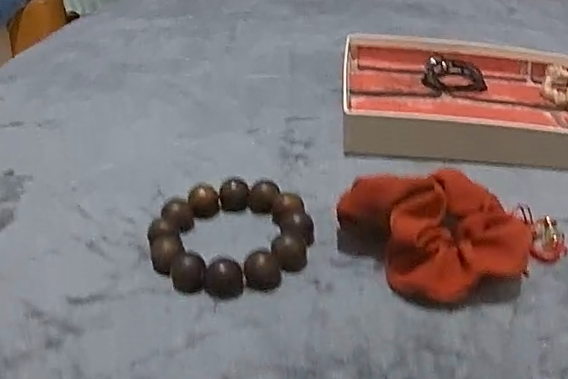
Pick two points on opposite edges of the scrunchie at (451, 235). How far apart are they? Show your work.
True size ~ 6.2 cm
Edges: (430, 175), (441, 303)
Size in the image = sqrt((441 - 430)**2 + (303 - 175)**2) = 128 px
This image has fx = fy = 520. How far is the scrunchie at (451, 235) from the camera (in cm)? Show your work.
Depth = focal length * true size / size in the image = 520 * 6.2 / 128 = 25.2 cm
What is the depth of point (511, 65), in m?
0.552
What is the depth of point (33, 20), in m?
1.508
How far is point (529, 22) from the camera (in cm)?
82.3
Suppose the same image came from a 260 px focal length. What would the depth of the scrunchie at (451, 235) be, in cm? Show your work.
Depth = focal length * true size / size in the image = 260 * 6.2 / 128 = 12.6 cm
